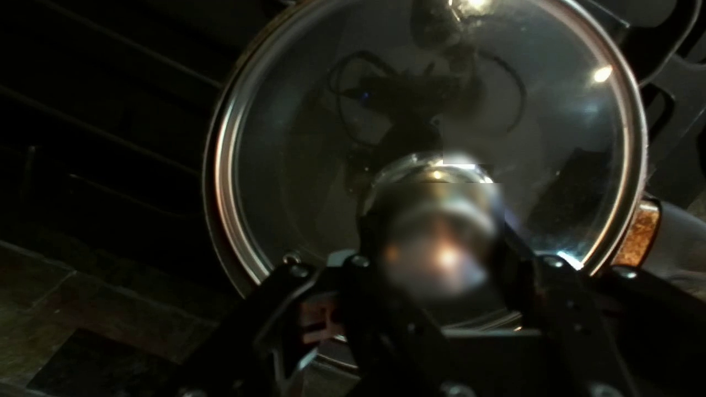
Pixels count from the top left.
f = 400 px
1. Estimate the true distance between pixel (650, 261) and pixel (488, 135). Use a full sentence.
Between pixel (650, 261) and pixel (488, 135), the distance is 108 mm.
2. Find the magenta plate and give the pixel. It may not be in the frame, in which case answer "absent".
absent
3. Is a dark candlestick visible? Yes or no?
no
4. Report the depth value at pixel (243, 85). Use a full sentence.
The estimated depth of pixel (243, 85) from the camera is 163 mm.
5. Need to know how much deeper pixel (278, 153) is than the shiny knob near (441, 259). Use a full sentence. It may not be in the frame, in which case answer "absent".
Depth-wise, pixel (278, 153) exceeds the shiny knob near (441, 259) by 37 mm.
